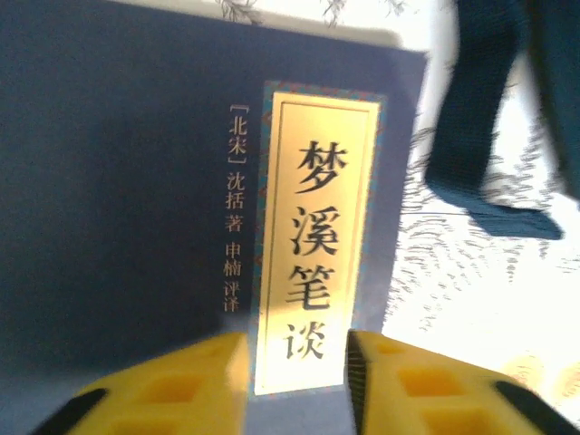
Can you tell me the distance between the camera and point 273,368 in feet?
0.369

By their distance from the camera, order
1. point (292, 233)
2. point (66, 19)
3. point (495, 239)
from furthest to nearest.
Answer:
point (495, 239) > point (292, 233) > point (66, 19)

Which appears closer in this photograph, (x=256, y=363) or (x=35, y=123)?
(x=35, y=123)

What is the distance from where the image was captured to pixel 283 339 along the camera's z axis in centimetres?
11.0

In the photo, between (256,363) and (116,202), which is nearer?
(116,202)

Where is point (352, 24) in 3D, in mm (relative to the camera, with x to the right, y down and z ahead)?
(17, -55, 100)

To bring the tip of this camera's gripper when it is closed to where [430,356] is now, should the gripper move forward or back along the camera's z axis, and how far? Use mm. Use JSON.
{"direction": "back", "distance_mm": 20}

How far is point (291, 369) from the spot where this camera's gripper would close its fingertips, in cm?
2.6

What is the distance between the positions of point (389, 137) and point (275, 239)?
0.045m

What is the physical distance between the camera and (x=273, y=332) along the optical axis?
0.108m

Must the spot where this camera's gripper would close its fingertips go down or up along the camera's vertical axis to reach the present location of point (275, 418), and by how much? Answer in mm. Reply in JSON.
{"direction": "down", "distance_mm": 34}

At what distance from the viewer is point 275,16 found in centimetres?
9.3

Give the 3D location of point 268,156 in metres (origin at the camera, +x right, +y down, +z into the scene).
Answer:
(-0.006, -0.016, 0.094)

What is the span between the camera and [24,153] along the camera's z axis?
0.257 ft

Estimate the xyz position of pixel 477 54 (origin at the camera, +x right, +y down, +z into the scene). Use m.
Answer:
(0.055, -0.049, 0.105)

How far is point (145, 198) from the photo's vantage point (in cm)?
8.8

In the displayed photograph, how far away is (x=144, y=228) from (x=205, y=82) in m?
0.039

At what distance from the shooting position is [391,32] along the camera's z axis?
0.104m

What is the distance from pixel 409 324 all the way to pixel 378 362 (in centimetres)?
7.1

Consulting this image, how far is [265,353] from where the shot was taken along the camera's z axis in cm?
11.0

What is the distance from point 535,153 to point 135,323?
151mm

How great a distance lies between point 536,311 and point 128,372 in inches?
6.66

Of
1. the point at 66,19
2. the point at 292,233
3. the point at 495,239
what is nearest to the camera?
the point at 66,19

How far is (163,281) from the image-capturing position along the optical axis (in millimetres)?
95

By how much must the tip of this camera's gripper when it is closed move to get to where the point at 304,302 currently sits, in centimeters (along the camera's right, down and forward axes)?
(0.2, -0.8, 1.5)

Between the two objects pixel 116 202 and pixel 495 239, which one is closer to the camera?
pixel 116 202

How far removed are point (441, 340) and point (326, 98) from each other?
0.358 ft
